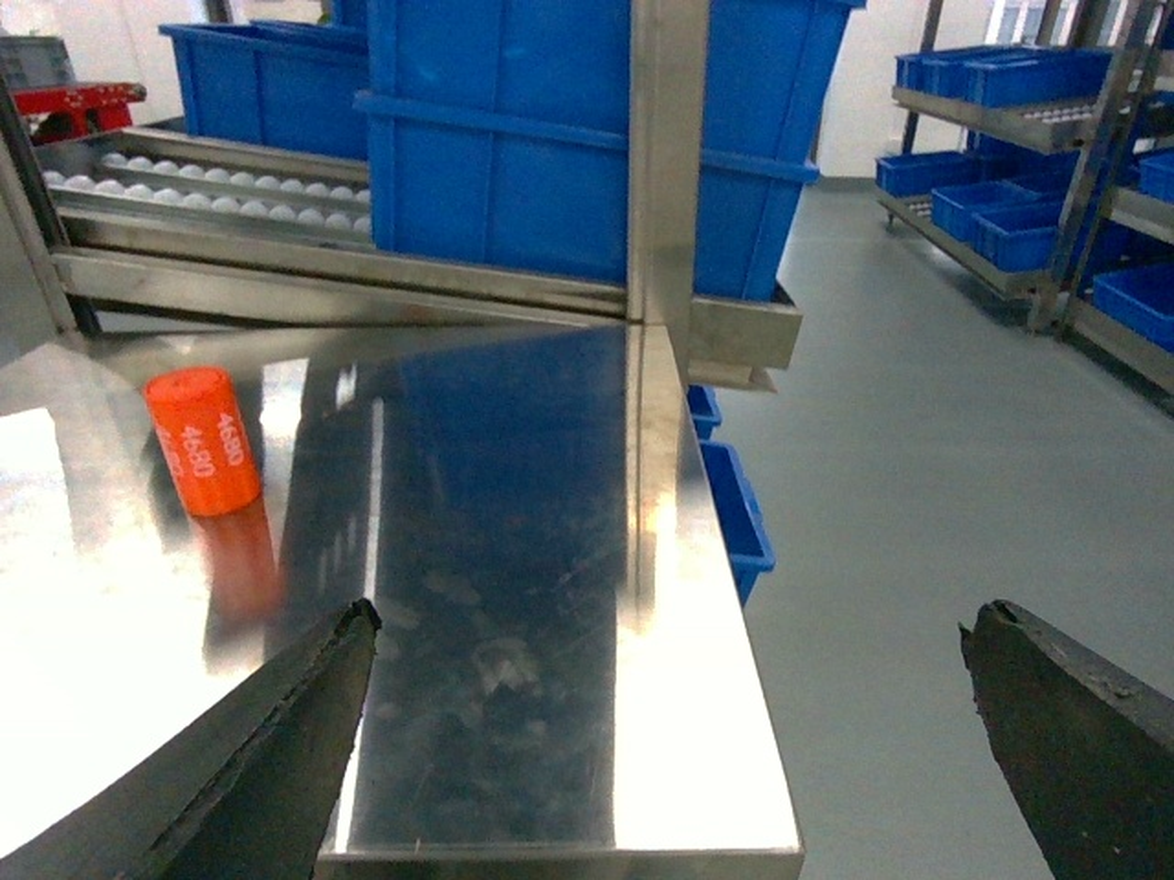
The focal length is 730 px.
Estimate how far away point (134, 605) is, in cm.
38.7
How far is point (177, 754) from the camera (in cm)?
7.3
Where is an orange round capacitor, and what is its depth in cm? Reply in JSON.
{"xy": [193, 407], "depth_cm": 42.0}
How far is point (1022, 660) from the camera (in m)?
0.09
